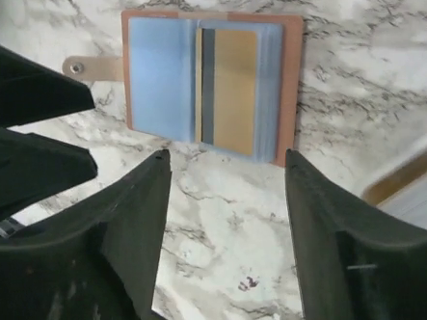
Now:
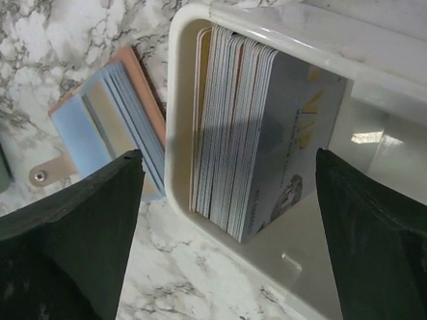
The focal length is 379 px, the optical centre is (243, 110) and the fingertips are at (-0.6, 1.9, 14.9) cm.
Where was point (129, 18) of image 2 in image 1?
out of view
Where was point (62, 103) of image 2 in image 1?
[157, 15]
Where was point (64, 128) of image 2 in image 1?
[140, 39]
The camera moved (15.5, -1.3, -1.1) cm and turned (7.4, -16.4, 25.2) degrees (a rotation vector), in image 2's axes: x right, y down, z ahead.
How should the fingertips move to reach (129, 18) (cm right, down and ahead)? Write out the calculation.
In image 1: out of view, so can't triangulate
Depth ≈ 24.1 cm
Right of the camera = (x - centre x) * depth / focal length = (129 - 243) * 24.1 / 379 = -7.2 cm
Down from the camera = (y - centre y) * depth / focal length = (18 - 110) * 24.1 / 379 = -5.9 cm
Offset = (right, down, depth) - fingertips = (-7.2, -5.9, 24.1) - (-0.6, 1.9, 14.9) = (-6.6, -7.8, 9.2) cm
Would closing now pinch that exact spot? no
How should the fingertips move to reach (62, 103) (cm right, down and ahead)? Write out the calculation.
In image 1: (157, 15)
Lens distortion: small
Without the rotation = (157, 15) rotated by (-7.4, 16.4, -25.2) degrees = (244, 87)
Parallax in x = 244 - 62 = 182 px
Pixels from centre = 244 - 243 = 1 px
Depth = (focal length * move right - pixels from centre * move ahead) / parallax = (379 * 15.5 - 1 * (-1.1)) / 182 = (5874.5 - (-1.1)) / 182 = 5875.6 / 182 = 32.3 cm
Right of the camera = (x - centre x) * depth / focal length = (62 - 243) * 32.3 / 379 = -15.4 cm
Down from the camera = (y - centre y) * depth / focal length = (103 - 110) * 32.3 / 379 = -0.6 cm
Offset = (right, down, depth) - fingertips = (-15.4, -0.6, 32.3) - (-0.6, 1.9, 14.9) = (-14.8, -2.5, 17.4) cm
Would closing now pinch that exact spot? no
